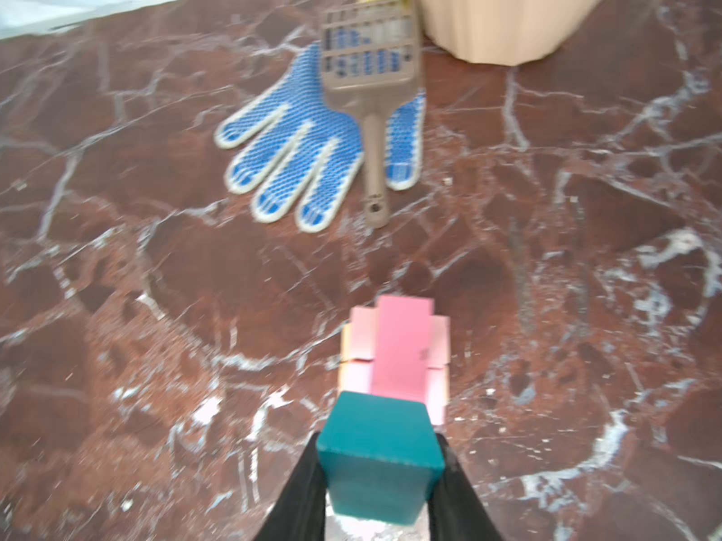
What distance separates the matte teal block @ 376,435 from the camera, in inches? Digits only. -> 3.3
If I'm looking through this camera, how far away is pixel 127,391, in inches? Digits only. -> 9.4
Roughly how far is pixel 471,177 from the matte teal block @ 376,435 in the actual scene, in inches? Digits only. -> 8.8
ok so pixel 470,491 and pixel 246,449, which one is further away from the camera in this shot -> pixel 246,449
